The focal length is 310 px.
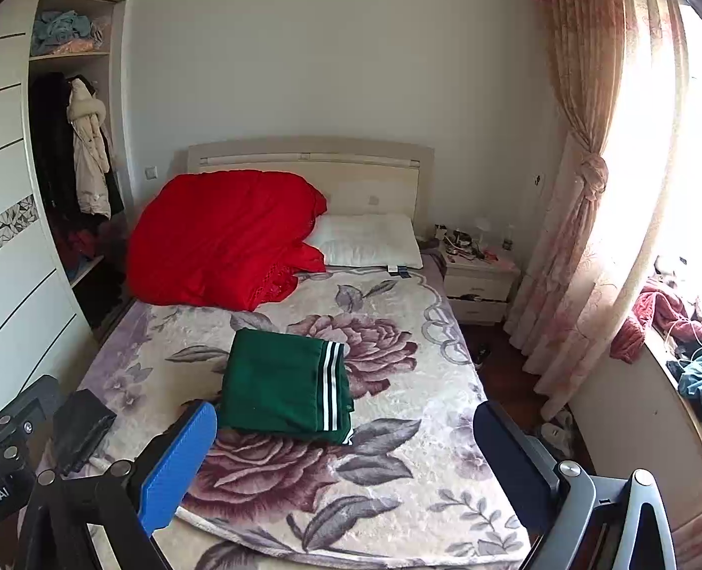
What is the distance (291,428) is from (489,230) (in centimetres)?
163.1

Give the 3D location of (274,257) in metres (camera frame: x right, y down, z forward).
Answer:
(-0.296, -0.111, 1.193)

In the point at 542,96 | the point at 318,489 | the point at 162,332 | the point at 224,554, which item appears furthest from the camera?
the point at 542,96

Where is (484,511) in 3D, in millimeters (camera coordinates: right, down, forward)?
(317, 511, 533)

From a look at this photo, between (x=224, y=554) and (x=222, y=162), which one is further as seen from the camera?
(x=222, y=162)

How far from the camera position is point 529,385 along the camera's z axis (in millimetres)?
1460

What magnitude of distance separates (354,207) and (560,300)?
1.154 m

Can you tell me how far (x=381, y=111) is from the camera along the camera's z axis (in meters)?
1.449

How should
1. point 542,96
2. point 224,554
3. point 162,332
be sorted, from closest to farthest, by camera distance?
point 224,554
point 162,332
point 542,96

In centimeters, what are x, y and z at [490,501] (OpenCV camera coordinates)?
(33.8, 49.9, 55.4)

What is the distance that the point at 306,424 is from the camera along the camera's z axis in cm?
63.2

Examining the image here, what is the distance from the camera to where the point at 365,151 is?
4.884 ft

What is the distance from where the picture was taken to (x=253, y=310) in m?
1.087

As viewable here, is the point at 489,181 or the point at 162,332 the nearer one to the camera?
the point at 162,332

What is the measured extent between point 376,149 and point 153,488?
5.327 ft

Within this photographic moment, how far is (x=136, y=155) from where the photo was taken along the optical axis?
154.2cm

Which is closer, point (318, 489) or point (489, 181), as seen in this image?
point (318, 489)

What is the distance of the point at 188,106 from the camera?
4.625 feet

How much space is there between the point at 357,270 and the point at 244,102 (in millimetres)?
1110

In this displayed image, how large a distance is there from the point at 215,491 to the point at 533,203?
6.601 ft

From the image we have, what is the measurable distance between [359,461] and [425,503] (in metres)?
0.188

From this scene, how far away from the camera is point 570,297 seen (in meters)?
1.203

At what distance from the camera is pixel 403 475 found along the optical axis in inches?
24.34
